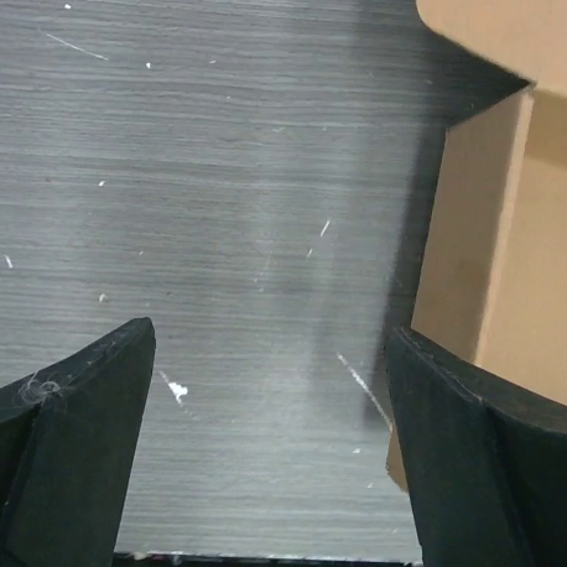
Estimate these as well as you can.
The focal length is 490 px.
forward gap from the gripper tips along the gripper's axis to the box @ (545, 275) (cm)	10.3
the box @ (545, 275) side-to-side offset from the gripper axis (cm)	16.8 to the right
